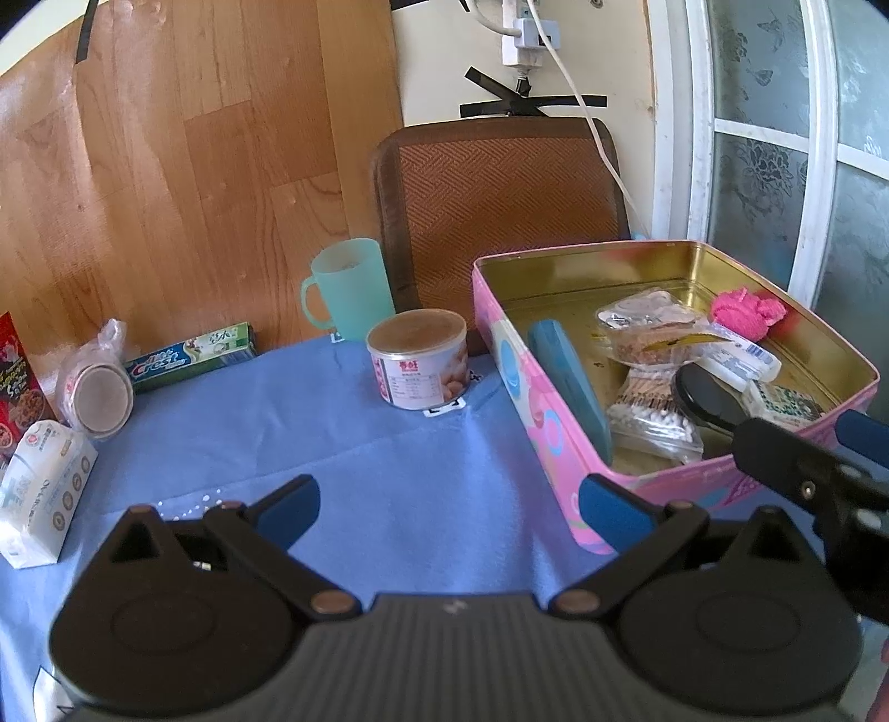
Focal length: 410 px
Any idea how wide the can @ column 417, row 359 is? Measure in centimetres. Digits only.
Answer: 8.0
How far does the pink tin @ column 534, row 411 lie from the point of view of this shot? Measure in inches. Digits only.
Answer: 11.0
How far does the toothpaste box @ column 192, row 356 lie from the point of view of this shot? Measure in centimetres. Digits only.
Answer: 44.5
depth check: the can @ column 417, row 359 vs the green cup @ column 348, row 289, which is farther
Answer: green cup
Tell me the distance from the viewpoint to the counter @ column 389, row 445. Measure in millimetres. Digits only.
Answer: 317
